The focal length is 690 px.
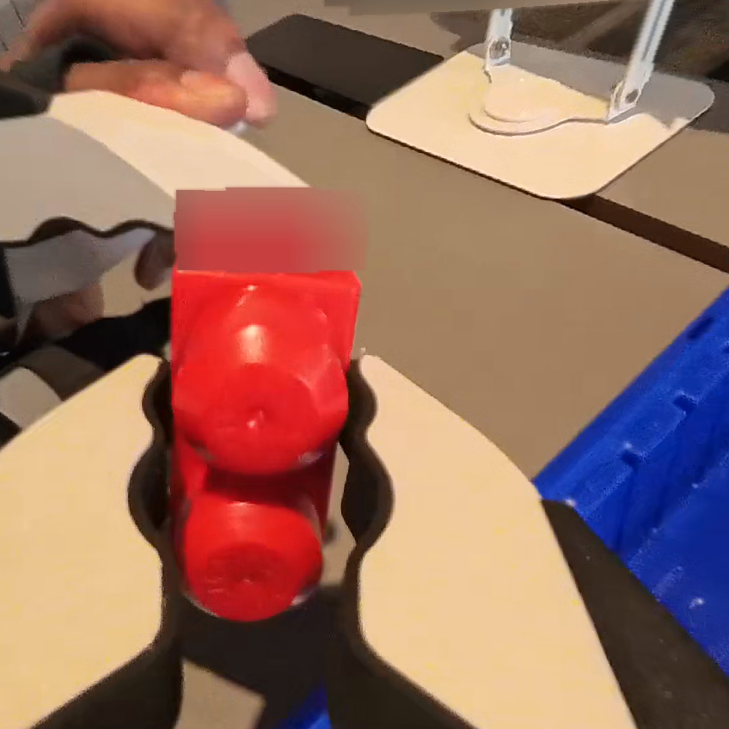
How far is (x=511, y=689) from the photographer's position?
0.232 ft

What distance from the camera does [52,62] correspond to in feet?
0.507

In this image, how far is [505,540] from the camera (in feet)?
0.296

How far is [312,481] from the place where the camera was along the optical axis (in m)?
0.124

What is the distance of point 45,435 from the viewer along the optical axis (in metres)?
0.096

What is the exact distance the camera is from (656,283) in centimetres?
44.5

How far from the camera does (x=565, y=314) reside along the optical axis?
1.436ft

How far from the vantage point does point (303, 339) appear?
0.104 meters

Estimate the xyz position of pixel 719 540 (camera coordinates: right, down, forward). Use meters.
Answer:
(0.151, 0.078, 0.326)

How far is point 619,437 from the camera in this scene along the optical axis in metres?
0.257
